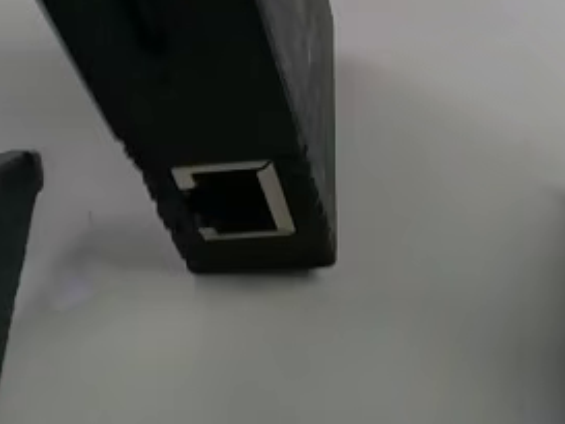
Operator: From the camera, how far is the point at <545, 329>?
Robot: 98 mm or so.
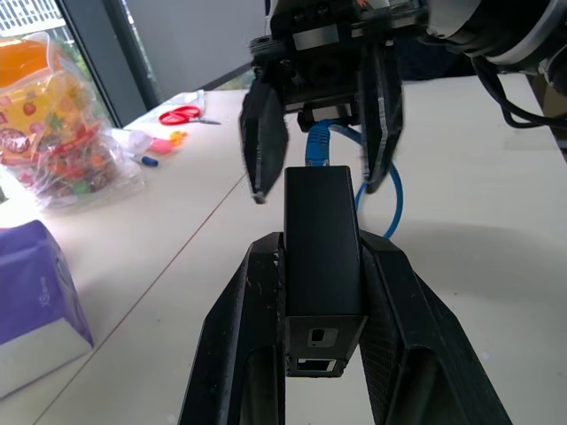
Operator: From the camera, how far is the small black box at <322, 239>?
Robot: 85 mm or so.
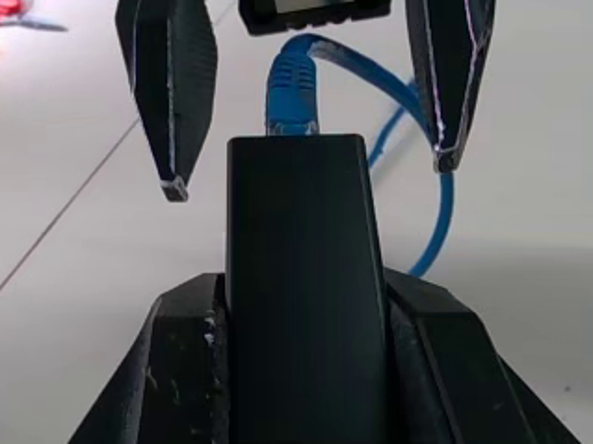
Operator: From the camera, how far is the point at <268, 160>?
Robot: 99 mm or so.
